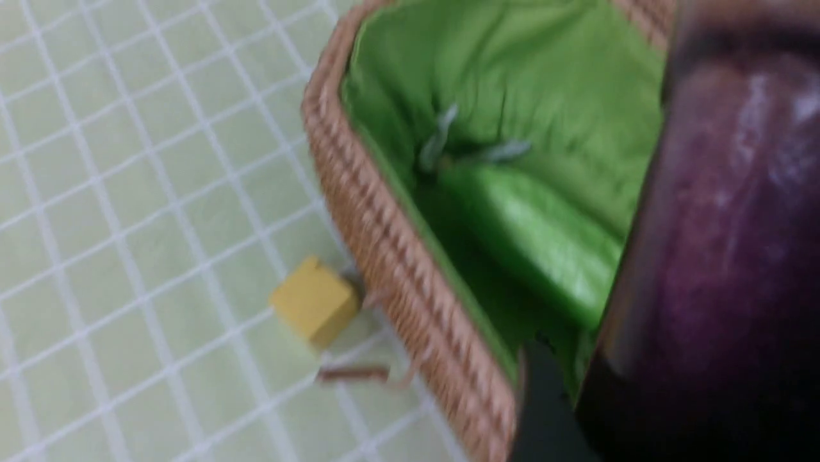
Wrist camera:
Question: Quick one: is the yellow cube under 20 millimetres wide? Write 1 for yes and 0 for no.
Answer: 0

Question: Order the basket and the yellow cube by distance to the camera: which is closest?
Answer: the basket

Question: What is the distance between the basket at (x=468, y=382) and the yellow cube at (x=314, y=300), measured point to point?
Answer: about 126 millimetres

